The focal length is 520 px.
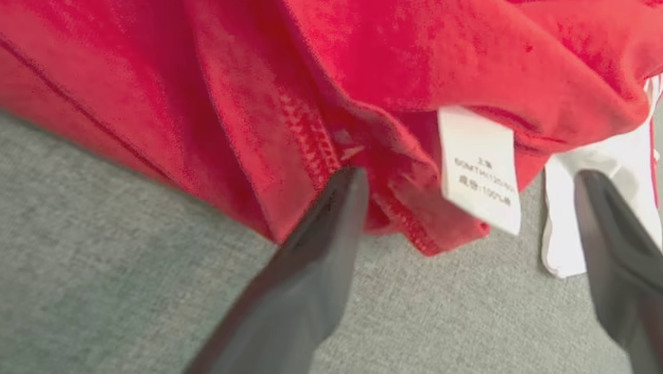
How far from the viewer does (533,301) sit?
0.22 meters

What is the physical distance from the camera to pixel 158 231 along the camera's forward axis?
12.4 cm

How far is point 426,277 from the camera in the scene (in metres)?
0.17

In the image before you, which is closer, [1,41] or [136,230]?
[1,41]

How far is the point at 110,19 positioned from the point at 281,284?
6.5cm

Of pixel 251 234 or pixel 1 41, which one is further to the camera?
pixel 251 234

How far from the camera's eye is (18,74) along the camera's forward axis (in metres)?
0.10

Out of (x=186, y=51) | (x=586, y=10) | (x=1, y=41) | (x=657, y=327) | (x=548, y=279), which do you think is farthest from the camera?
(x=548, y=279)

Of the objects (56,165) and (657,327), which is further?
(56,165)

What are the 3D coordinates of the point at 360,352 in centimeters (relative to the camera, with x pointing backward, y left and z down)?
(-16.0, -0.9, 4.9)

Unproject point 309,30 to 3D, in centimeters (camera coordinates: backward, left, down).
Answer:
(-9.8, 0.4, -2.9)

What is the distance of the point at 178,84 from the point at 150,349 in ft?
0.19

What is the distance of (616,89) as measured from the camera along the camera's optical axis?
0.454 ft

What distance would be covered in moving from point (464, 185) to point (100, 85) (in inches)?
2.99

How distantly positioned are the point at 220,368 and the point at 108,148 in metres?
0.06

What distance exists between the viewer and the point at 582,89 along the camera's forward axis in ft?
0.41

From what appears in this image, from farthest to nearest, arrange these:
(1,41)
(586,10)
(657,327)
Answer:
1. (586,10)
2. (1,41)
3. (657,327)

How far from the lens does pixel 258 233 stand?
13.6 cm

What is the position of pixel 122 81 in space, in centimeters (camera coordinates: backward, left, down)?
(-11.0, 3.9, -2.1)

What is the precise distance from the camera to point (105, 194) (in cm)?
11.6

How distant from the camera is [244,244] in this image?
0.444 feet

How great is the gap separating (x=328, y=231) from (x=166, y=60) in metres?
0.06

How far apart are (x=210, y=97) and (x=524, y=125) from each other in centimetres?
7.7
